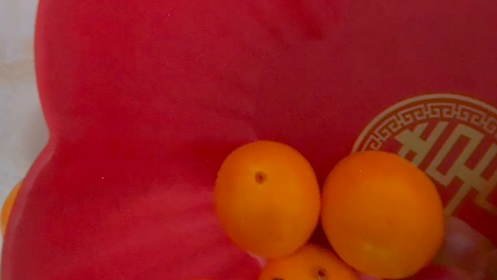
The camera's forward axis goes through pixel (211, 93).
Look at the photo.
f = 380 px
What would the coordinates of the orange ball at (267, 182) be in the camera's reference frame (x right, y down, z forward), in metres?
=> (0.019, 0.027, 0.111)
